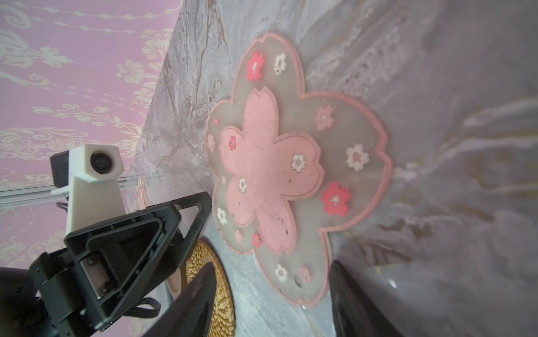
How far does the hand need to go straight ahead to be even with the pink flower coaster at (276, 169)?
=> 44 mm
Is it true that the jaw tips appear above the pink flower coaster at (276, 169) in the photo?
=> No
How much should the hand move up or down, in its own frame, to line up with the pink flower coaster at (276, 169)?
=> Up by 31 mm
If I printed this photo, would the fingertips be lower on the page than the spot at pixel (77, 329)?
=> No
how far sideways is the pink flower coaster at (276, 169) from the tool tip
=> Right by 6 mm
